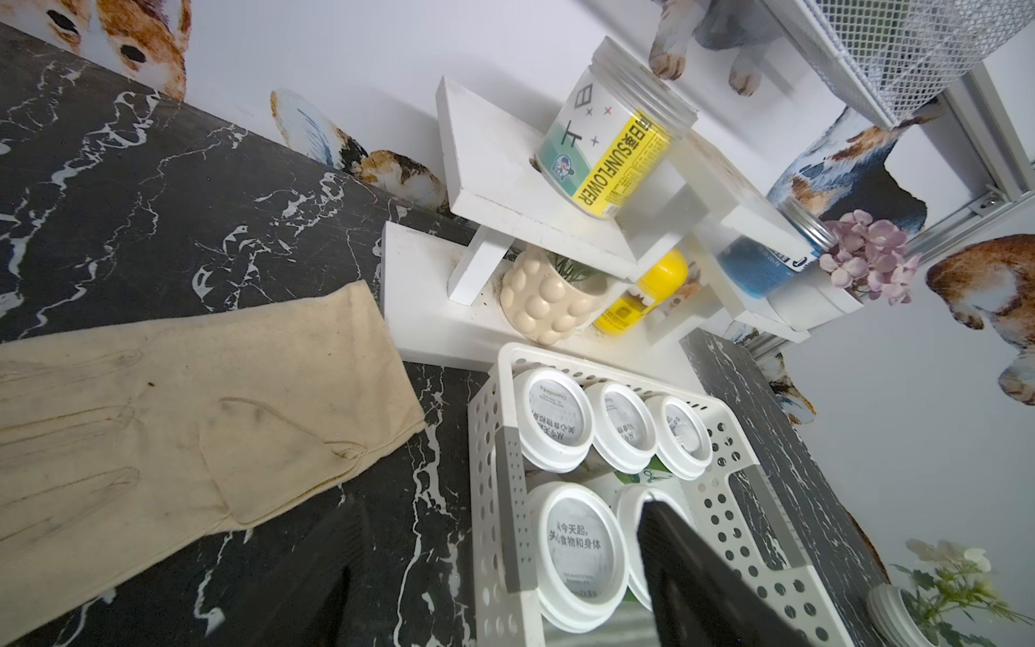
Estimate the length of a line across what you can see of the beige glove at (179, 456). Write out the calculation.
Physical size ≈ 12.5 cm
Edges: (117, 326), (215, 531)
Size in the image = √((215 - 117)² + (531 - 326)²) = 227 px
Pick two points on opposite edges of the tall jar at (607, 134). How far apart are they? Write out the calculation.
Physical size ≈ 7.5 cm
Edges: (567, 100), (650, 170)
Size in the image = √((650 - 567)² + (170 - 100)²) = 109 px
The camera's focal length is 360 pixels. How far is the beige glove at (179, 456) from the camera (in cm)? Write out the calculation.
Distance from the camera = focal length × physical size / size in the image = 360 × 12.5 / 227 = 19.8 cm
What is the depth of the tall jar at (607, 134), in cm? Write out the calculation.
Distance from the camera = focal length × physical size / size in the image = 360 × 7.5 / 109 = 24.8 cm
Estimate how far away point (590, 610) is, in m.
0.200
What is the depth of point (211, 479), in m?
0.189
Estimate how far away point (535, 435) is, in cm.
24.8
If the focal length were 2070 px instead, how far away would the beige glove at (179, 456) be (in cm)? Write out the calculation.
Distance from the camera = focal length × physical size / size in the image = 2070 × 12.5 / 227 = 114.0 cm
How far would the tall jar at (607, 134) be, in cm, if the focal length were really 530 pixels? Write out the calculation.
Distance from the camera = focal length × physical size / size in the image = 530 × 7.5 / 109 = 36.5 cm
